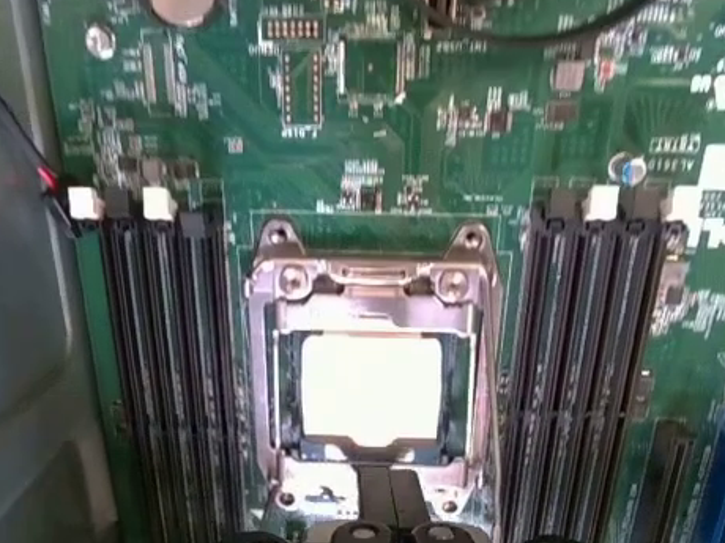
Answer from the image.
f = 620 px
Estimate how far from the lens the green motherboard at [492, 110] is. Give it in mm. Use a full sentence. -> Seen from the camera, the green motherboard at [492, 110] lies at a depth of 172mm.
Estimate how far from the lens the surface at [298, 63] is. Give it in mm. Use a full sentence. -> Seen from the camera, the surface at [298, 63] lies at a depth of 170mm.
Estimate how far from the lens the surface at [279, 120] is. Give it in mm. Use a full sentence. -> Seen from the camera, the surface at [279, 120] lies at a depth of 175mm.
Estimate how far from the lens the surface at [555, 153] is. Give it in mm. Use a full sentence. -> Seen from the camera, the surface at [555, 153] lies at a depth of 175mm.
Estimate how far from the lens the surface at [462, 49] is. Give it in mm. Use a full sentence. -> Seen from the camera, the surface at [462, 49] lies at a depth of 168mm.
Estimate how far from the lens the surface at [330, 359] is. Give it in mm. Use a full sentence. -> Seen from the camera, the surface at [330, 359] lies at a depth of 188mm.
